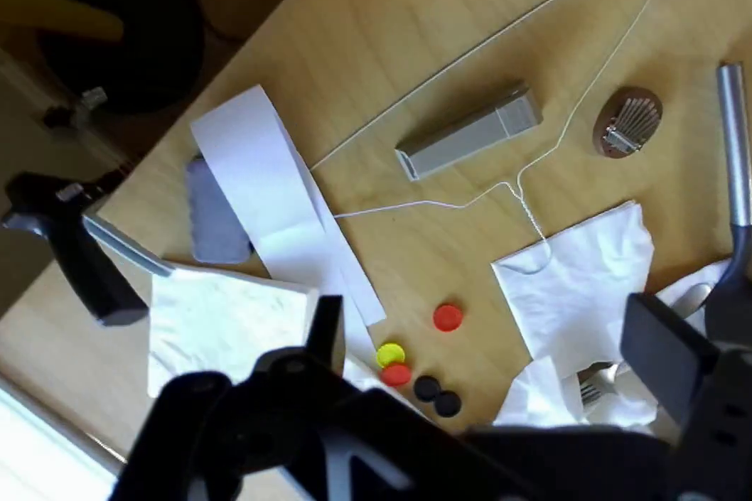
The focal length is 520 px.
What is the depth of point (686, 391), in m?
0.13
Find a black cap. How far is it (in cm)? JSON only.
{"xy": [446, 400], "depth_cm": 59.4}
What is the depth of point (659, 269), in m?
0.56
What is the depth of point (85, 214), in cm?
46.1
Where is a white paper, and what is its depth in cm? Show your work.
Location: (257, 165)
Endpoints: (223, 104), (365, 362)
Span in the image = sqrt((365 - 223)**2 + (362 - 104)**2) = 294 px
True span ~ 30.7 cm
Distance = focal length * true span / span in the image = 520 * 30.7 / 294 = 54.3 cm
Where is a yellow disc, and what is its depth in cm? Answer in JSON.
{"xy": [389, 354], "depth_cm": 57.9}
